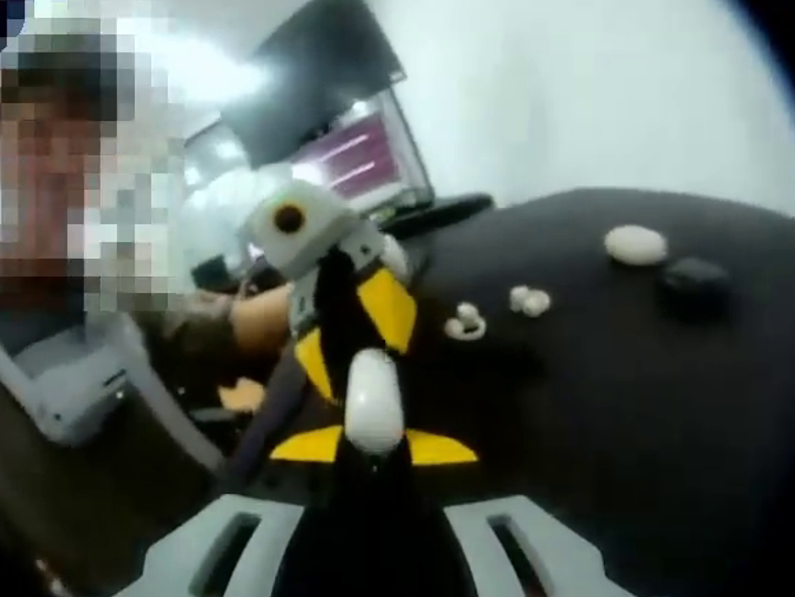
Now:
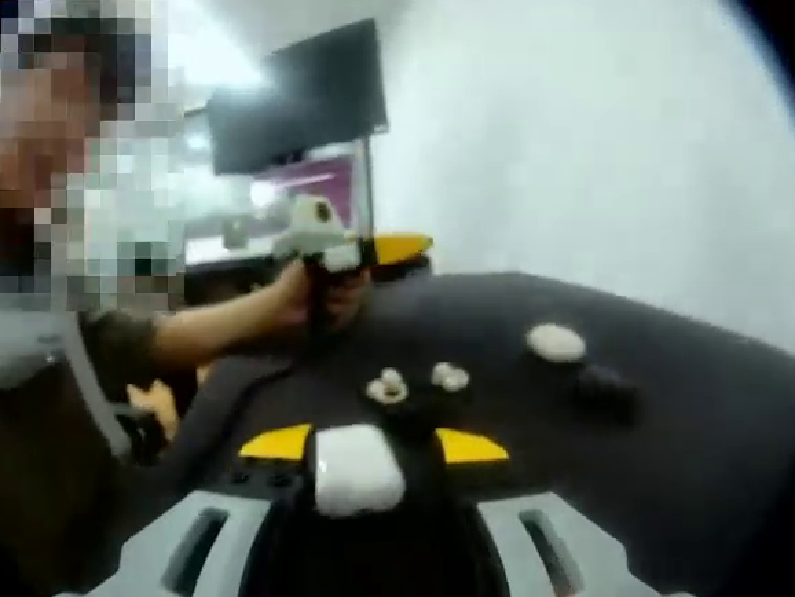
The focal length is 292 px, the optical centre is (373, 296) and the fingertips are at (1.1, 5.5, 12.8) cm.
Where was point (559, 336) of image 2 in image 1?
[637, 238]
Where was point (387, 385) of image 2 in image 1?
[464, 322]
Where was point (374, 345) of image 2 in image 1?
[445, 287]
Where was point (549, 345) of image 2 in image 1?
[628, 249]
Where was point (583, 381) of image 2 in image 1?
[673, 278]
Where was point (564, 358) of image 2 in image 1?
[646, 259]
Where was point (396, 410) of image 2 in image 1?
[475, 347]
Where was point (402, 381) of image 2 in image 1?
[479, 315]
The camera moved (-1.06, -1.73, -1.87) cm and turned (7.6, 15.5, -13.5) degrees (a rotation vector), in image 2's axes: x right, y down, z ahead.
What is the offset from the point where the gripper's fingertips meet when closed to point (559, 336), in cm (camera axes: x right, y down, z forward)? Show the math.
Same point in image 1: (637, 238)
Lens distortion: too large to triangulate
Estimated depth: about 23.8 cm
Right of the camera: about 17.8 cm
Down from the camera: about 3.8 cm
Offset = (right, down, depth) - fingertips = (17.8, 3.8, 23.8) - (1.1, 5.5, 12.8) = (16.7, -1.7, 11.0) cm
Between the fingers? no
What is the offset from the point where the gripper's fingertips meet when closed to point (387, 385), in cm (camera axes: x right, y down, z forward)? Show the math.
Same point in image 1: (464, 322)
Lens distortion: too large to triangulate
Estimated depth: about 21.6 cm
Right of the camera: about 1.0 cm
Down from the camera: about 6.8 cm
Offset = (right, down, depth) - fingertips = (1.0, 6.8, 21.6) - (1.1, 5.5, 12.8) = (-0.1, 1.3, 8.8) cm
Between the fingers? no
